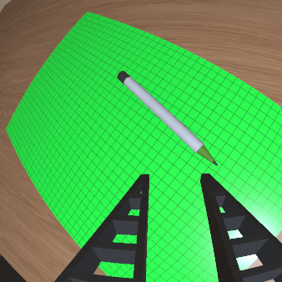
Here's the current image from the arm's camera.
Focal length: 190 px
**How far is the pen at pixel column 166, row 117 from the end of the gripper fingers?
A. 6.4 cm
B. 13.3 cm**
A. 6.4 cm

